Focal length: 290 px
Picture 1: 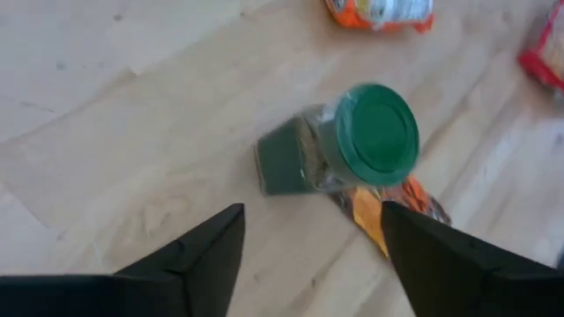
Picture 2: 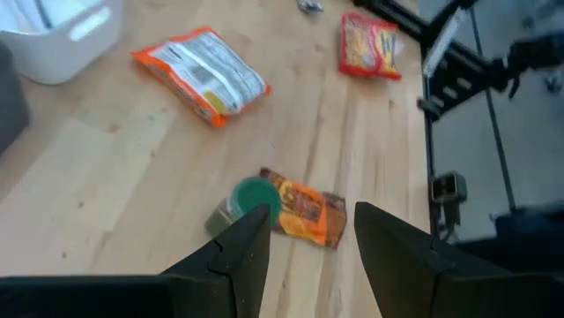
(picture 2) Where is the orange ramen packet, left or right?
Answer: left
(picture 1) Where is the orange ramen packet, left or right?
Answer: right
